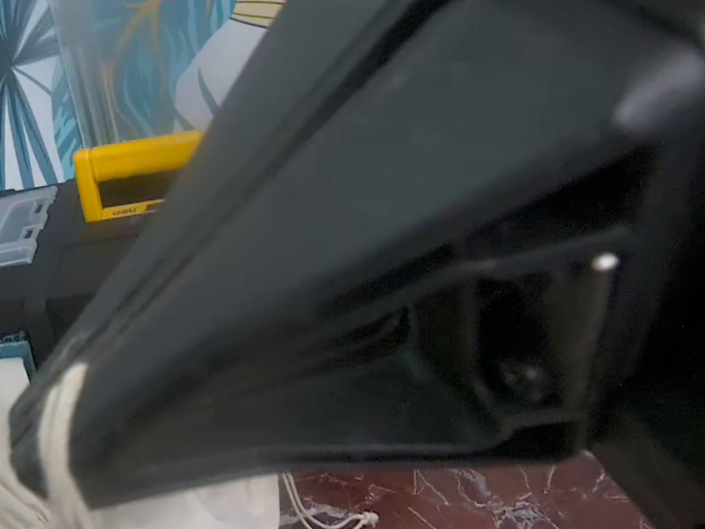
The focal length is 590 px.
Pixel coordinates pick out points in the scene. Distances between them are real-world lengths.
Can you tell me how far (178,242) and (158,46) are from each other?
672 millimetres

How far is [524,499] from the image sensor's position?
0.494m

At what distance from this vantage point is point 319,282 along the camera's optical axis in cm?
6.3

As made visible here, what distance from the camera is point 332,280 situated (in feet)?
0.207

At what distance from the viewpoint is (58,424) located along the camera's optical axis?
0.069 m

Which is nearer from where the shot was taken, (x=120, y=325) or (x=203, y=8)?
(x=120, y=325)

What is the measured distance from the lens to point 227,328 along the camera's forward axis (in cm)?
6.6

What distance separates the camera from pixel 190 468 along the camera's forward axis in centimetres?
8.2

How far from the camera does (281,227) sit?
0.067 metres

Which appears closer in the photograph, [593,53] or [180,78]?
[593,53]

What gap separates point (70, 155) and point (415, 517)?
547 millimetres

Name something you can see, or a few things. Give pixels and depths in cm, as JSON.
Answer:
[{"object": "drawstring", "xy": [55, 417], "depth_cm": 6.9}]

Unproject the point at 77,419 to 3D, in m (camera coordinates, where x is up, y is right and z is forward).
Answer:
(-0.019, -0.035, 0.069)

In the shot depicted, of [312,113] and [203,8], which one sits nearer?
[312,113]

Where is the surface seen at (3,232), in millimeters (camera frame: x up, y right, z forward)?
(28, -287, 439)

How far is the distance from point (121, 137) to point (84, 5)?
0.154 metres

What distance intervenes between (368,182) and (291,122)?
0.045ft

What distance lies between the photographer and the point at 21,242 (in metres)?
0.423
